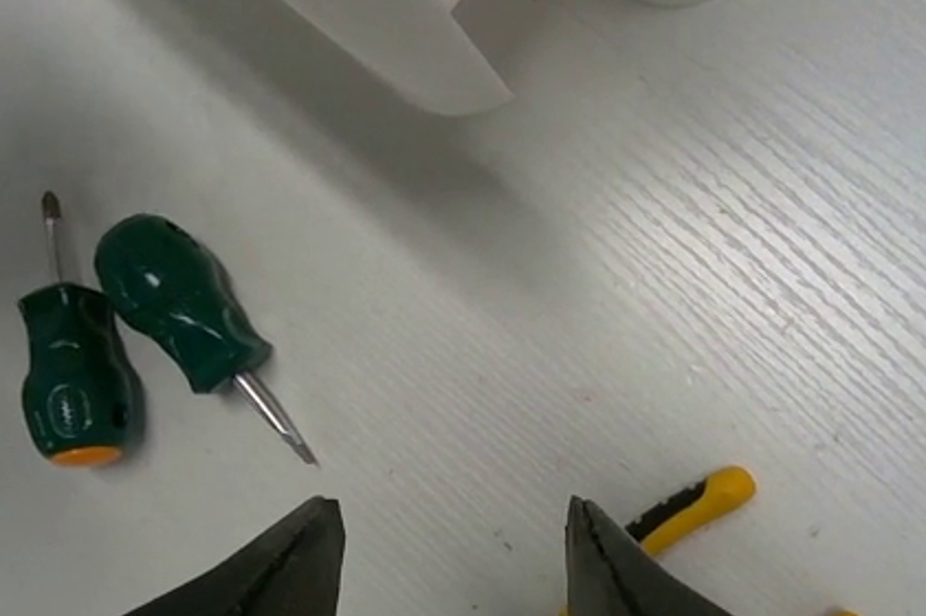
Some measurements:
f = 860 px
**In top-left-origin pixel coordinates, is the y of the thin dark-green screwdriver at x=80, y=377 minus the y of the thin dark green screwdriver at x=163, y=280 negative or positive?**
Positive

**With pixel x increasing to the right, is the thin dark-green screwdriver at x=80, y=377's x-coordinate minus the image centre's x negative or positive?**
Negative

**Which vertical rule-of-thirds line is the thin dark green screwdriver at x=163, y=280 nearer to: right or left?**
Left

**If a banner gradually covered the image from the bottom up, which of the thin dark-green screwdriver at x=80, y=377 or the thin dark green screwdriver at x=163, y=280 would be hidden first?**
The thin dark-green screwdriver

